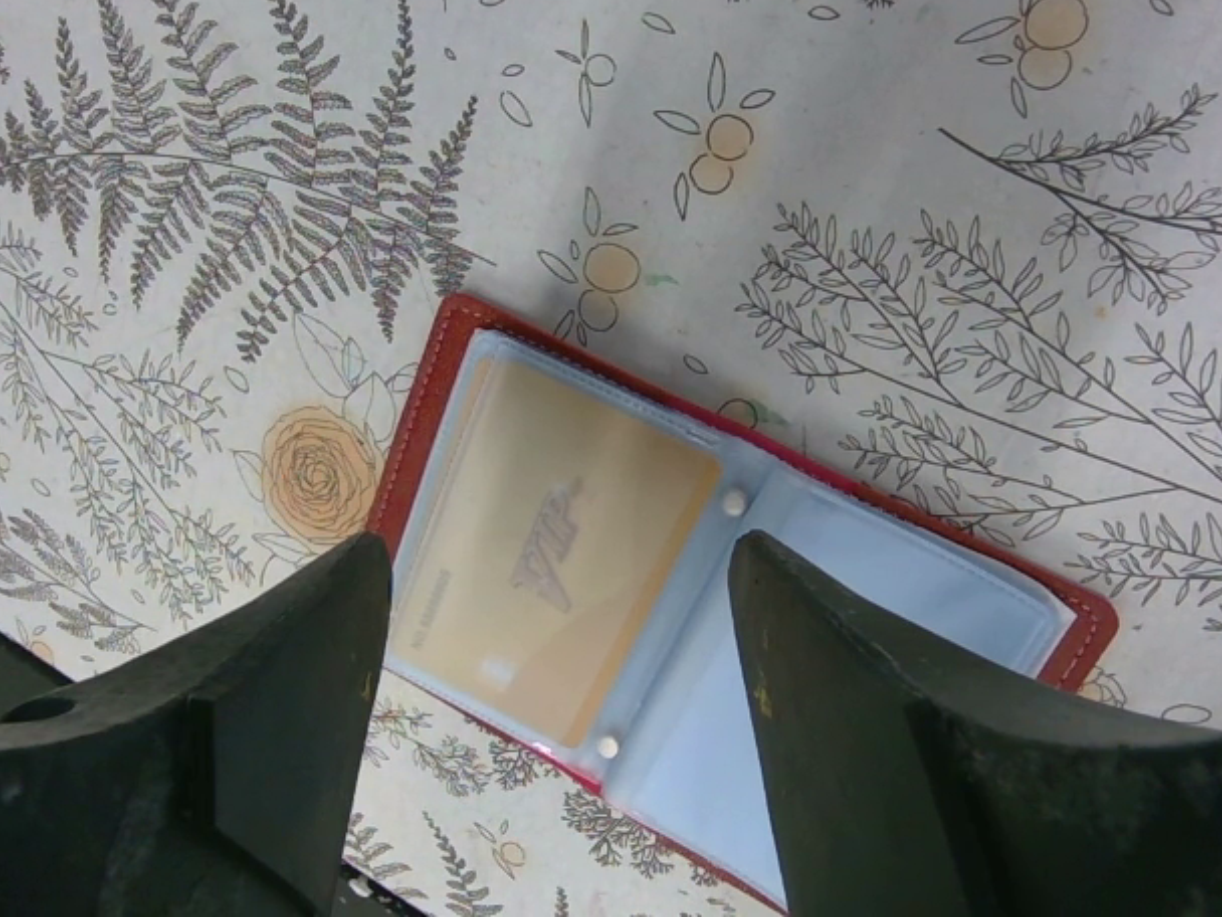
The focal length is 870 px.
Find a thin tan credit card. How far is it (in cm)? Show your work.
Pixel: (575, 489)
Endpoints: (437, 498), (650, 607)
Apparent size = √((650 − 437)² + (607 − 498)²) = 239 px
Actual size ≈ 5.6 cm
Depth = focal length × actual size / apparent size = 870 × 5.6 / 239 = 20.4 cm
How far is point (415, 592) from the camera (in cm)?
21.8
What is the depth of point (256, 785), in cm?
8.6
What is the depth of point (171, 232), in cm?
23.2
